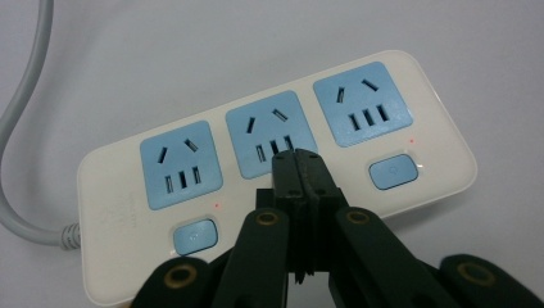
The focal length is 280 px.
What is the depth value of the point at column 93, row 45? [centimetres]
approximately 19.2 centimeters

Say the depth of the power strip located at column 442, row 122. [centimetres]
approximately 11.5 centimeters

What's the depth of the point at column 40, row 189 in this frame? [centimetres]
approximately 16.0 centimeters

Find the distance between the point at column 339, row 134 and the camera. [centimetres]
approximately 11.8 centimeters

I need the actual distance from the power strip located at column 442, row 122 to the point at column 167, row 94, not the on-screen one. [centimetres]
approximately 14.8 centimeters

